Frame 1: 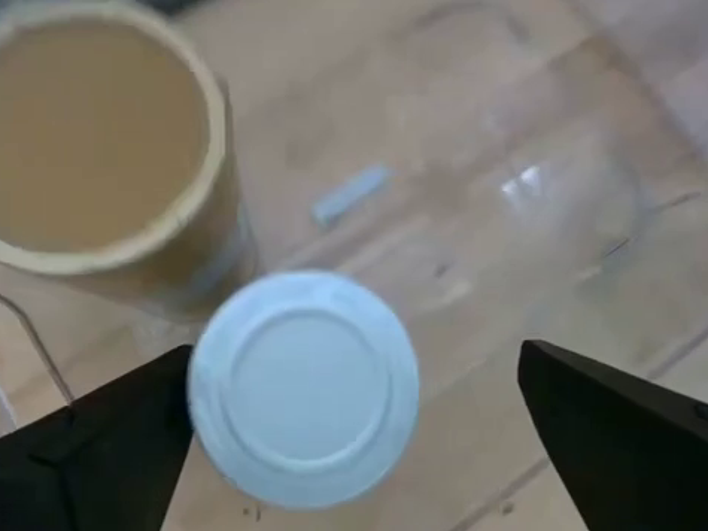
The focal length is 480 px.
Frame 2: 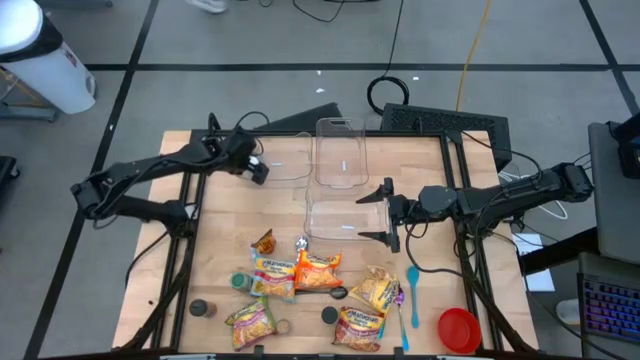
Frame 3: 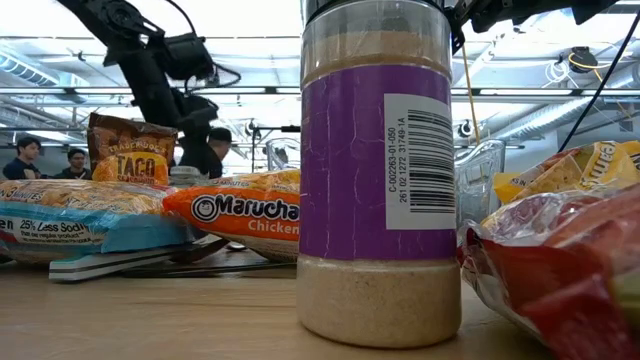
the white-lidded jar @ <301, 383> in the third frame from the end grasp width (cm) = 3.8
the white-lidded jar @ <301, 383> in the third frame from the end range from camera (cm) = 7.9
